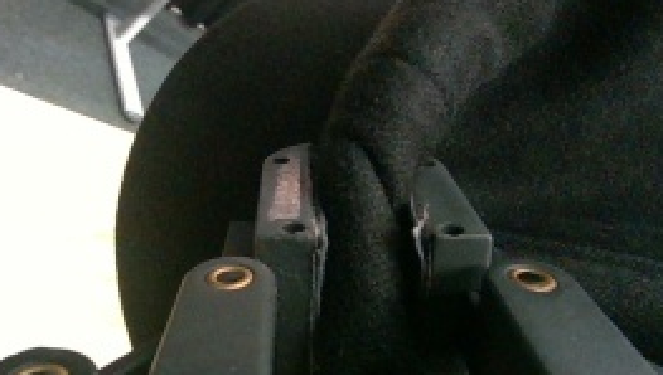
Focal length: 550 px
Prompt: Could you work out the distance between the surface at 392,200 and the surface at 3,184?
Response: It's about 37.8 cm.

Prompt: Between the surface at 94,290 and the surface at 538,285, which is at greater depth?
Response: The farther one is the surface at 94,290.

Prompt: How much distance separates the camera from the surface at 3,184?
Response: About 37.7 cm from the camera.

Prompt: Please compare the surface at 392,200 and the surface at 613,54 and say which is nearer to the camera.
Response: the surface at 392,200

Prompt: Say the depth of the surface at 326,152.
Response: Roughly 9.4 cm from the viewpoint.

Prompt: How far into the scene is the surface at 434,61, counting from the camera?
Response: 9.9 cm, roughly.

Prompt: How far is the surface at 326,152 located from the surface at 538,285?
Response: 3.9 cm

